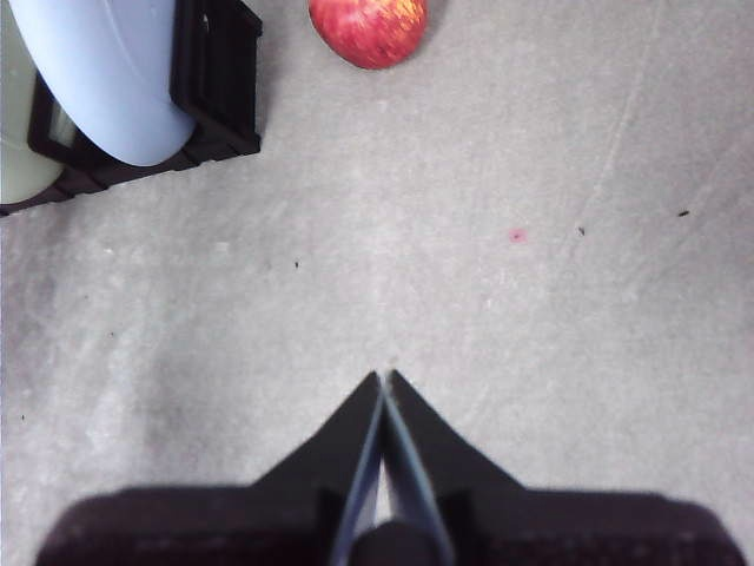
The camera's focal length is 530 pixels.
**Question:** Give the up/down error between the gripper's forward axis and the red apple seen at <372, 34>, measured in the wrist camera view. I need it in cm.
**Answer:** 9.6 cm up

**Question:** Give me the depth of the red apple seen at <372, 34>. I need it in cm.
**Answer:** 34.0 cm

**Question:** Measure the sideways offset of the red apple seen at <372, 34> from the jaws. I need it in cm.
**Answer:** 0.8 cm to the left

